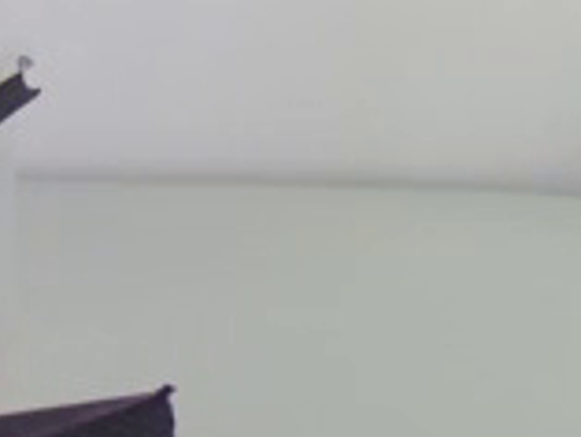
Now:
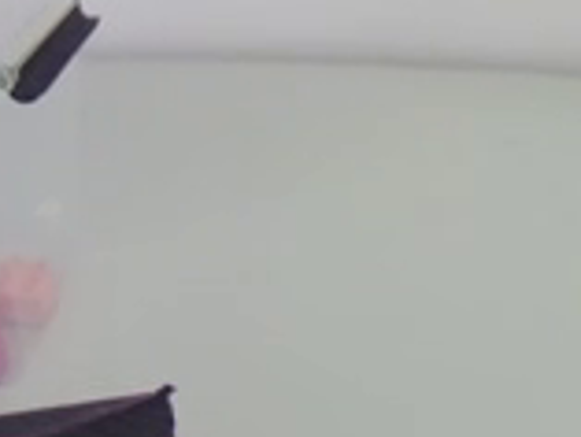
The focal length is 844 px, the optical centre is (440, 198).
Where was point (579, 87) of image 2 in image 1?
[503, 194]
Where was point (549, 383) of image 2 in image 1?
[483, 433]
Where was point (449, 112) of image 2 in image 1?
[377, 217]
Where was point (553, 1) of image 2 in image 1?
[475, 114]
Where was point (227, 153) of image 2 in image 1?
[161, 252]
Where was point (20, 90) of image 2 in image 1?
out of view
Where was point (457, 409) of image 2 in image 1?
out of view
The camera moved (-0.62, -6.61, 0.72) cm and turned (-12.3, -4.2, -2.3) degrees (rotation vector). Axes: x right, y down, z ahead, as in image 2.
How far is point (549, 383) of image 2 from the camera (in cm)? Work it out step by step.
Same point in image 1: (483, 433)
Lens distortion: too large to triangulate
Depth by eye ≈ 42.9 cm
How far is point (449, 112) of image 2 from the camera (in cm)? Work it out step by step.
Same point in image 1: (377, 217)
Lens distortion: small
Without the rotation = (377, 217) rotated by (12.3, 4.2, 2.3) degrees = (442, 33)
Parallax in y = 33 − 112 = -79 px
Pixels from centre = 33 − 198 = -165 px
Depth = (focal length × move down − pixels from centre × move ahead) / parallax = (844 × (-6.61) − (-165) × 0.72) / (-79) = (-5578.84 − (-118.8)) / (-79) = -5460.04 / (-79) = 69.1 cm
